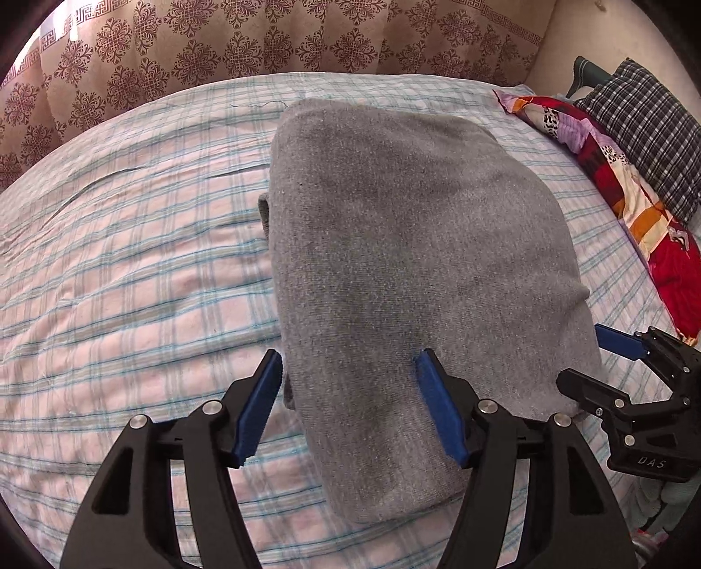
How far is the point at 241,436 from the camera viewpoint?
64 mm

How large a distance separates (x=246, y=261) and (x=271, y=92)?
0.956 feet

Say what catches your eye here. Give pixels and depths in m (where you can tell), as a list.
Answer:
- patterned curtain [219, 48]
- checked bedsheet [132, 263]: 0.160 m

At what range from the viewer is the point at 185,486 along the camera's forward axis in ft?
0.323

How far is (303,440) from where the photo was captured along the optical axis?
0.125 meters

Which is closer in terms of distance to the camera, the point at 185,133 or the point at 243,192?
the point at 243,192

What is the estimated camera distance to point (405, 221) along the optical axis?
0.423 feet

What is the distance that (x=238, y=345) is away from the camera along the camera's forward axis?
0.143 meters

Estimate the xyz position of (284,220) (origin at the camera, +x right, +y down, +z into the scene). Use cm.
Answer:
(-2.7, -2.9, 10.9)

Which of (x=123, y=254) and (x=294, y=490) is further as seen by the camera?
(x=123, y=254)

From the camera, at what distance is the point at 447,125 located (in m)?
0.167

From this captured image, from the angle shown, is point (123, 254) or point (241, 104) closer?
point (123, 254)

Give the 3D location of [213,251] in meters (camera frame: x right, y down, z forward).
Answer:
(-0.095, -0.026, 0.174)

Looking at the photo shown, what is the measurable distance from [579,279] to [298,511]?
0.224 metres

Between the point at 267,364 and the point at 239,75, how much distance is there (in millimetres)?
665

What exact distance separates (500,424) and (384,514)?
2.63 inches

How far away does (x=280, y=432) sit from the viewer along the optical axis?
125 millimetres

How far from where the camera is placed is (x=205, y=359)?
5.35 inches
